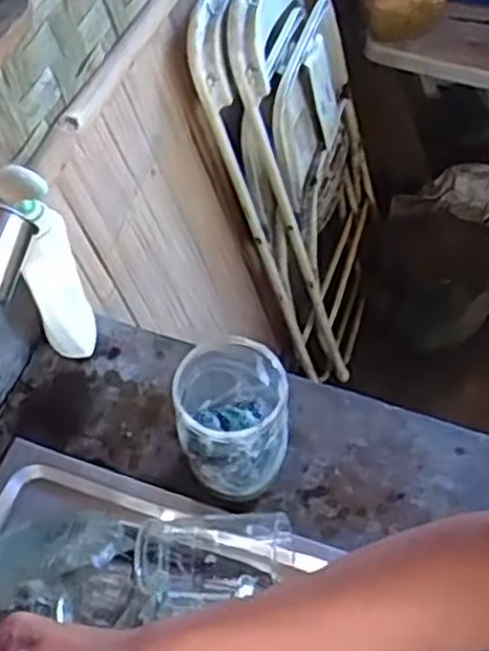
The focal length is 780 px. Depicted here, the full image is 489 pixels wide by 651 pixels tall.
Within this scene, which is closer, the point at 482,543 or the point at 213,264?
the point at 482,543

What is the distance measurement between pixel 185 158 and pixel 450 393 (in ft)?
3.05

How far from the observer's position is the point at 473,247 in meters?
1.76

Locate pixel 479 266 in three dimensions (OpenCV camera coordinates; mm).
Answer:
(521, -133, 1757)

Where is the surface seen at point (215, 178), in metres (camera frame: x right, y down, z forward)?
(-0.050, -0.251, 1.316)

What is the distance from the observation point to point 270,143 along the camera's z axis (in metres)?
1.33

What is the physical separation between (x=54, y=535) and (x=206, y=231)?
73.7cm

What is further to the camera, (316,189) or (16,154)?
(316,189)

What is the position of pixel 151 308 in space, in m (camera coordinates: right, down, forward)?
(-0.139, -0.026, 1.161)

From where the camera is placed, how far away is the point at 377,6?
148.2 cm

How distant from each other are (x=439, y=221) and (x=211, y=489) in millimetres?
1177

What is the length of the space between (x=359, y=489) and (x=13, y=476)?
0.34m

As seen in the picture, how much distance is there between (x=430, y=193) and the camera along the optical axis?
6.401 ft

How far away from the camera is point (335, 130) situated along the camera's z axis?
1512mm

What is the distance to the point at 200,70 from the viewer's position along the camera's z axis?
116.4 cm

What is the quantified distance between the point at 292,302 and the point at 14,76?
84.3cm

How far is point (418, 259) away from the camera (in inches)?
69.03

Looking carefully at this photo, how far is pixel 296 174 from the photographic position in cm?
143.1

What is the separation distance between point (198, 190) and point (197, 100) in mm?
161

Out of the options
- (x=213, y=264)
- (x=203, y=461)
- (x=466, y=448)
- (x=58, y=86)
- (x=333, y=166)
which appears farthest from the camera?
(x=333, y=166)

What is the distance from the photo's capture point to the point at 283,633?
19.08 inches

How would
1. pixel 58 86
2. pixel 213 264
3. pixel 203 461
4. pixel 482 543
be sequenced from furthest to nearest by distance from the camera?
pixel 213 264, pixel 58 86, pixel 203 461, pixel 482 543

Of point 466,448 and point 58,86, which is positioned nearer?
point 466,448
